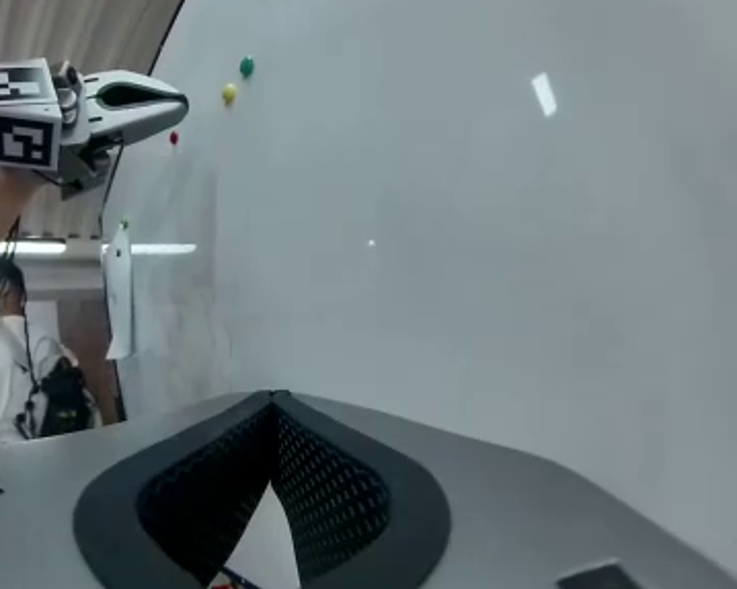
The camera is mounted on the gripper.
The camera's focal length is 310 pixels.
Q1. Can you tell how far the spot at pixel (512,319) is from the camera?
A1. The camera is 16.3 centimetres from the spot at pixel (512,319).

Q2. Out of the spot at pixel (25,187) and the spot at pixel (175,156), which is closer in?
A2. The spot at pixel (25,187), by the look of it.

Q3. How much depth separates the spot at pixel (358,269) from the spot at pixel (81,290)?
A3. Roughly 275.1 centimetres farther from the camera.

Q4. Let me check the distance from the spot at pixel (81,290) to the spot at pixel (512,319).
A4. roughly 470.9 centimetres

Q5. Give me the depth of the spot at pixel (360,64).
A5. It's roughly 18.5 centimetres from the lens.

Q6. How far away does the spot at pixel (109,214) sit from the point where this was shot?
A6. Around 63.8 centimetres.

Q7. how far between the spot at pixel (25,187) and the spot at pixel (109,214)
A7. Roughly 63.3 centimetres.

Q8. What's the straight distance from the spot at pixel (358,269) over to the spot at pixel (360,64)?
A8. It's about 14.7 centimetres.

